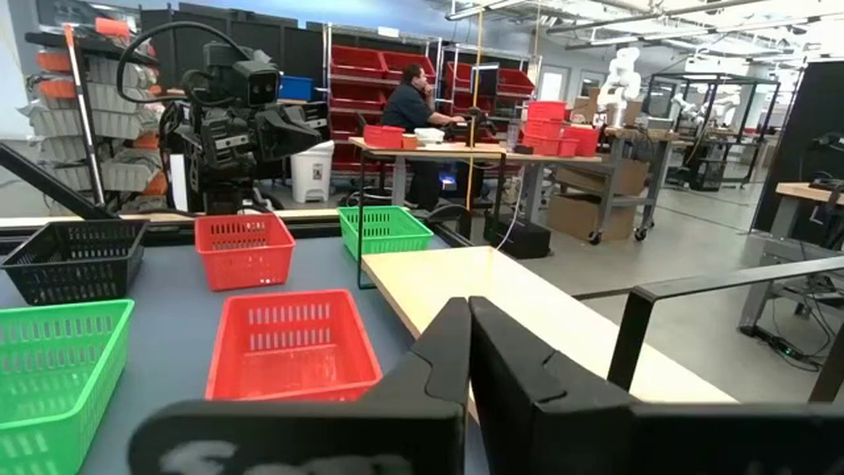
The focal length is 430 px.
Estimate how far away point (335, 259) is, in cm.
66.0
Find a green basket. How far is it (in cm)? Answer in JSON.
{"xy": [62, 341], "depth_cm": 35.7}
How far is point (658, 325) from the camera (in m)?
2.514
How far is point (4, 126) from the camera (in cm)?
292.4
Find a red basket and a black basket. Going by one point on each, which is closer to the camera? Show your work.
Red basket: pixel (251, 268), depth ≈ 53.0 cm
Black basket: pixel (74, 264), depth ≈ 44.5 cm
Depths: 44.5 < 53.0
Closer: black basket
